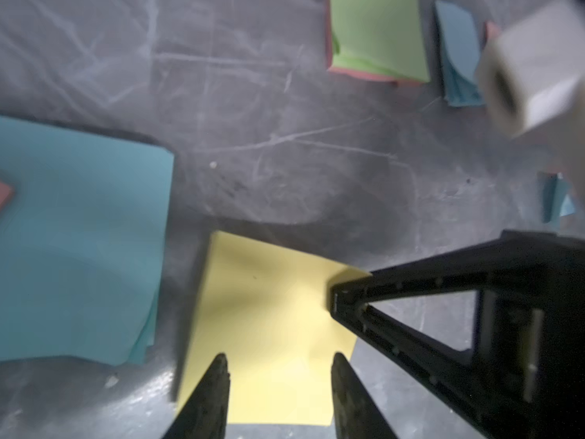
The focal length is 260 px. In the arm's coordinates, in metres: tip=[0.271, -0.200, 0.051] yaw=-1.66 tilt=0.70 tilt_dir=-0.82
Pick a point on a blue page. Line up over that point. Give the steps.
Blue page: at (52, 288)
Where the gripper would land: (254, 337)
Error right in the image ≈ -0.073 m
Error up in the image ≈ 0.028 m
Image right, in the arm's axes = (cos(yaw), sin(yaw)) = (cos(-1.66), sin(-1.66)) = (-0.089, -0.996)
Image up, in the arm's axes = (-sin(yaw), cos(yaw)) = (0.996, -0.089)
Move = error right * image right + error up * image up = -0.073 * (-0.089, -0.996) + 0.028 * (0.996, -0.089) = (0.034, 0.070) m
Target = tip + move = (0.271, -0.200) + (0.034, 0.070) = (0.305, -0.130) m
Distance to move = sqrt(0.034^2 + 0.070^2) = 0.078 m
Lined up before the move (within 0.02 m)? 0.078 >= 0.02, so no
